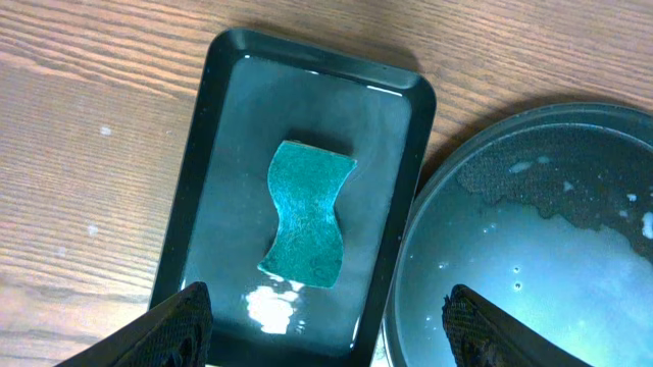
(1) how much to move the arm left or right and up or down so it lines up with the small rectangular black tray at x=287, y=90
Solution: left by 1.5 inches and up by 0.6 inches
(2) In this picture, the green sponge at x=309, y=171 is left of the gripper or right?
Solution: left
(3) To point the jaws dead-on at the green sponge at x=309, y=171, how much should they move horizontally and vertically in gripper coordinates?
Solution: left by 0.6 inches and down by 1.5 inches
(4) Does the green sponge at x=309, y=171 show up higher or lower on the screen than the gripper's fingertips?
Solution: higher
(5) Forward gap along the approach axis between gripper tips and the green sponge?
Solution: about 7.0 inches
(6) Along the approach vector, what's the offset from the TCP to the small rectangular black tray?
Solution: about 9.3 inches
